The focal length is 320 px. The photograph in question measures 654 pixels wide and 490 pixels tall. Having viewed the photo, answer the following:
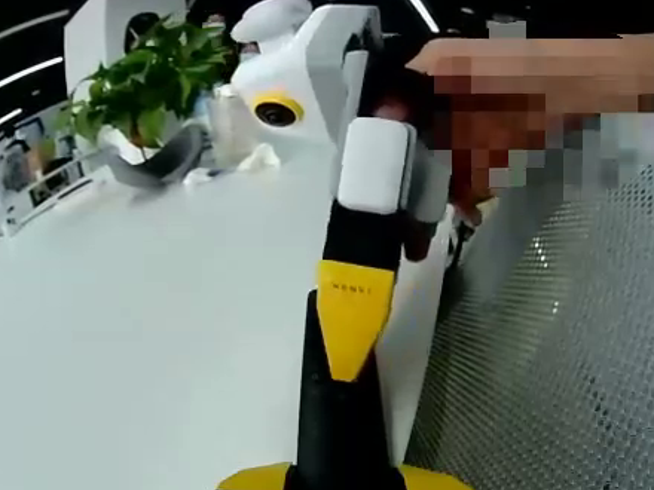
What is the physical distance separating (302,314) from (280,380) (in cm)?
5.2

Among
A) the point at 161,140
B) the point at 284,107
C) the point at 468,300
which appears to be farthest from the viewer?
the point at 161,140

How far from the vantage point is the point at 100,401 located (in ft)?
0.455

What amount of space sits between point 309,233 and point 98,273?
0.227 metres

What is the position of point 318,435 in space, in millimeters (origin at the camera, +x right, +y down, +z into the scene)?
(-4, 71, 102)

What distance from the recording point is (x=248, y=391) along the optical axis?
0.148 m

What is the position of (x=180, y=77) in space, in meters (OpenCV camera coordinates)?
(-0.256, -0.307, 0.455)

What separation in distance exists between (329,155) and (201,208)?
0.842 feet

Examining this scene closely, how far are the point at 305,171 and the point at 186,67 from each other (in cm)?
30.0

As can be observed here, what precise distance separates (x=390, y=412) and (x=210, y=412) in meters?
0.092

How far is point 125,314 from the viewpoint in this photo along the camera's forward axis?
20.9cm

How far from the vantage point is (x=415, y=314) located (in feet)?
0.627

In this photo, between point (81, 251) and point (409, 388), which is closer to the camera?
point (409, 388)

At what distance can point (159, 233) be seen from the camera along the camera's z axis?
323mm

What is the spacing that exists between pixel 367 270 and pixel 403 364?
0.281 ft

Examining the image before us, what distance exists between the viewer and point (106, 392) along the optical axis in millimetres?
145

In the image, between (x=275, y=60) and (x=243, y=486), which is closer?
(x=243, y=486)

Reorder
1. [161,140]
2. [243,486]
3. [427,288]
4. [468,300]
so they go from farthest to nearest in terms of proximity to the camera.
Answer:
1. [161,140]
2. [427,288]
3. [468,300]
4. [243,486]

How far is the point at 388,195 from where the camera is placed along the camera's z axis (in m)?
0.096

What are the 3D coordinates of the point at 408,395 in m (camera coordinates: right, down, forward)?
(0.040, 0.074, 0.140)

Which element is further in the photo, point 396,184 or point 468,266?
point 468,266

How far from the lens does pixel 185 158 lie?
0.503m

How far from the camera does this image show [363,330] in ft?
0.333
